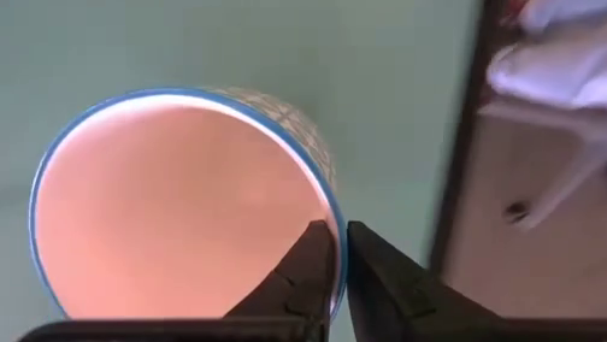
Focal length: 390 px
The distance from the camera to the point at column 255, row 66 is 21 cm.
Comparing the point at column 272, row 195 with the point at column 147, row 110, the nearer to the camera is the point at column 147, row 110.
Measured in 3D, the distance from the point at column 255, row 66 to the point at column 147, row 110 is 10 cm.
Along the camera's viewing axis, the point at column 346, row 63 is 21 cm out.
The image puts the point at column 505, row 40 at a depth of 22 cm.
